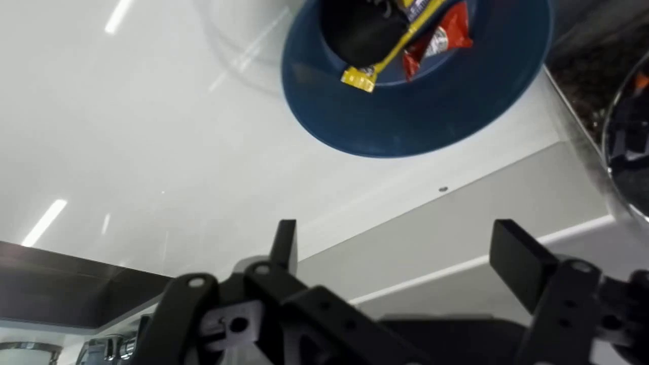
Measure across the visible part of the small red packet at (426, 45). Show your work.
Actual size ~ 5.2 cm
Endpoints: (402, 59), (468, 22)
Size in pixels = sqrt((468 - 402)**2 + (59 - 22)**2) = 76 px
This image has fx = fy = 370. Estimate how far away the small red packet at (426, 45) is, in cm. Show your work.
Depth = focal length * actual size / size in pixels = 370 * 5.2 / 76 = 25.3 cm
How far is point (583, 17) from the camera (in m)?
0.246
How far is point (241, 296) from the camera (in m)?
0.112
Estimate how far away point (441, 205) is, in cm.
52.0
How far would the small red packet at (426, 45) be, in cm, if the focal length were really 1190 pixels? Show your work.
Depth = focal length * actual size / size in pixels = 1190 * 5.2 / 76 = 81.4 cm
